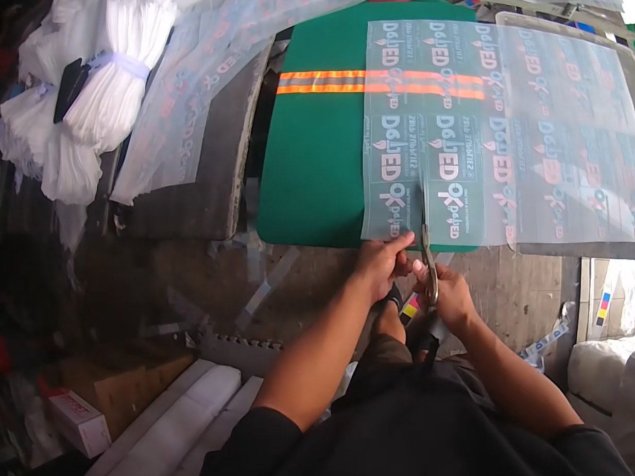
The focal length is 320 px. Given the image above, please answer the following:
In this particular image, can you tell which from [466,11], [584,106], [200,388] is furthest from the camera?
[200,388]

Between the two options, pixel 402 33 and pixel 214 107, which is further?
pixel 214 107

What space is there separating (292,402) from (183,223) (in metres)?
0.462

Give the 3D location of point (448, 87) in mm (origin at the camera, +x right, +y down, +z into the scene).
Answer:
(226, -285, 506)

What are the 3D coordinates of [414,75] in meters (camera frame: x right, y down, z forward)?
(0.167, -0.314, 0.528)

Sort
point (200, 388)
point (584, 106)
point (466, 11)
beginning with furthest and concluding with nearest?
point (200, 388) > point (466, 11) > point (584, 106)

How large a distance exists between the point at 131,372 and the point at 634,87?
78.72 inches

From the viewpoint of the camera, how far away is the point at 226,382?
4.532ft

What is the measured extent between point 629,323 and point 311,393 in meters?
1.676

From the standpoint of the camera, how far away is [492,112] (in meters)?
0.484

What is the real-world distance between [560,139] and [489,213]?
0.218m

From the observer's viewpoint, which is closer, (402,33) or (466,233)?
(466,233)

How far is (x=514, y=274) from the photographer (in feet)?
3.767

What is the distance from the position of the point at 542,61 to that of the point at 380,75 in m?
0.348

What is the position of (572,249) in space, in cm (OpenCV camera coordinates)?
(44.4, 1.7, 42.6)

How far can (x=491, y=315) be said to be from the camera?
118.6 centimetres

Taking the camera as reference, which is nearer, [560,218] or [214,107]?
[560,218]

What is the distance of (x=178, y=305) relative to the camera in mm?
1601

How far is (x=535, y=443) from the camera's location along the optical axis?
22.0 centimetres

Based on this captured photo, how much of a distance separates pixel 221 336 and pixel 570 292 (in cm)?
168.2

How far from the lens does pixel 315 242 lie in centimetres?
55.2

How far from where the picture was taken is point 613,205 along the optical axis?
401 millimetres

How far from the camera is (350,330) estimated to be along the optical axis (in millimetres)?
416
